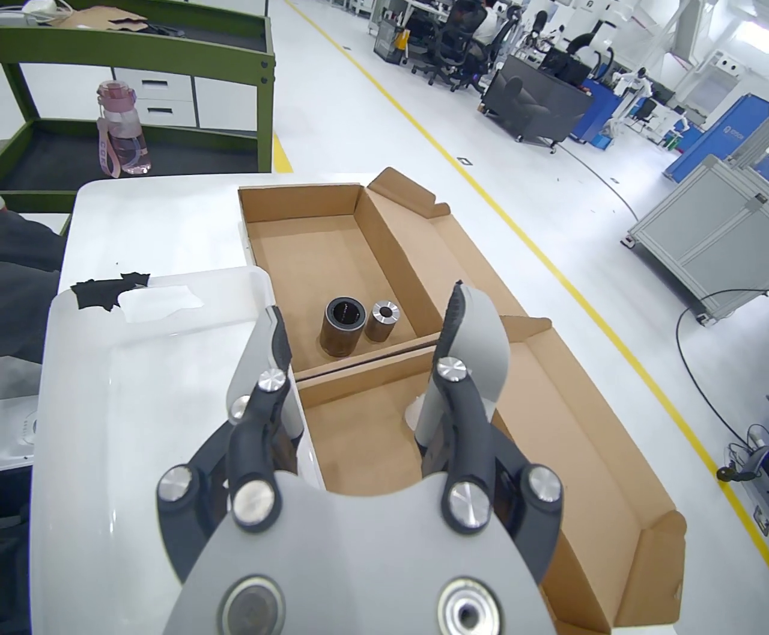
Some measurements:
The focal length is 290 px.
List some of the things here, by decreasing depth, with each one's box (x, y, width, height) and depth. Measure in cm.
- black office chair: [632, 98, 25, 25], 482.9 cm
- black office chair: [452, 5, 71, 89], 342.7 cm
- blue cabinet: [570, 79, 51, 64], 324.5 cm
- black office chair: [412, 0, 75, 87], 320.3 cm
- pink water bottle: [97, 80, 54, 98], 68.9 cm
- dark metal cylinder: [365, 301, 35, 41], 40.3 cm
- dark metal cylinder: [320, 297, 46, 60], 37.6 cm
- white plastic bin: [30, 267, 245, 368], 30.7 cm
- open cardboard box: [240, 168, 445, 467], 29.0 cm

